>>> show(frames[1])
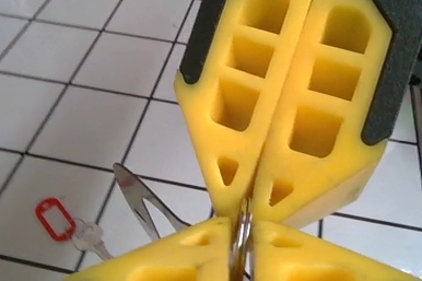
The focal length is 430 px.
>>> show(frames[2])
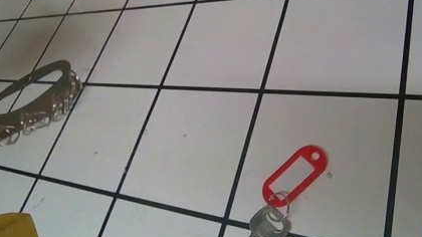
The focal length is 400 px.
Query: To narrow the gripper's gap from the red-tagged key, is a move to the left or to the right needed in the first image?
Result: left
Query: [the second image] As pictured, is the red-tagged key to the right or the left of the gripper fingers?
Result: right
